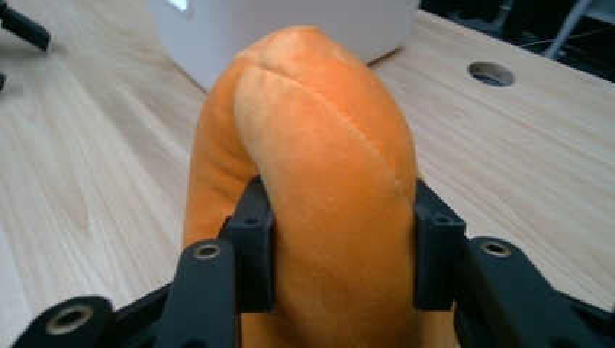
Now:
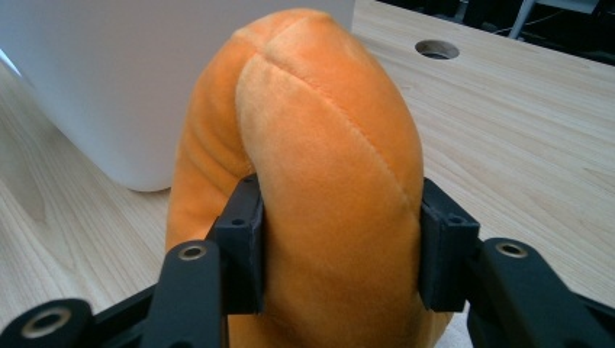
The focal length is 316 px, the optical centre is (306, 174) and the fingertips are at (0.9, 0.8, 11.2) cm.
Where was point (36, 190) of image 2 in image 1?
[80, 194]
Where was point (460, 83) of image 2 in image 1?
[517, 116]
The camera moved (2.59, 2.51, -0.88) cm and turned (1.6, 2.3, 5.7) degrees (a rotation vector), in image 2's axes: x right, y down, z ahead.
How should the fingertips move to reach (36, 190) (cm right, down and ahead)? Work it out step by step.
Same point in image 1: (80, 194)
Lens distortion: small
Corrected for the turn = (80, 194) rotated by (-1.6, -2.3, -5.7) degrees = (63, 227)
Shift in y = 227 - 190 = 37 px
Pixels from centre = 227 - 174 = 53 px
Depth = (focal length · move down - pixels from centre · move ahead) / shift = (316 · 2.51 - 53 · (-0.88)) / 37 = (793.16 - (-46.64)) / 37 = 839.8 / 37 = 22.7 cm
Right of the camera ≈ -19.6 cm
Down from the camera ≈ 1.1 cm
From the fingertips = (right, down, depth) - fingertips = (-19.6, 1.1, 22.7) - (0.9, 0.8, 11.2) = (-20.5, 0.3, 11.5) cm
Between the fingers? no
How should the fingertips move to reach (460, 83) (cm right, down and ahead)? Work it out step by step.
Same point in image 1: (517, 116)
Lens distortion: small
Corrected for the turn = (517, 116) rotated by (-1.6, -2.3, -5.7) degrees = (492, 107)
Shift in x = 492 - 460 = 32 px
Pixels from centre = 492 - 306 = 186 px
Depth = (focal length · move right - pixels from centre · move ahead) / shift = (316 · 2.59 - 186 · (-0.88)) / 32 = (818.44 - (-163.68)) / 32 = 982.12 / 32 = 30.7 cm
Right of the camera ≈ 15.1 cm
Down from the camera ≈ -9.0 cm
From the fingertips = (right, down, depth) - fingertips = (15.1, -9.0, 30.7) - (0.9, 0.8, 11.2) = (14.2, -9.8, 19.5) cm
Between the fingers? no
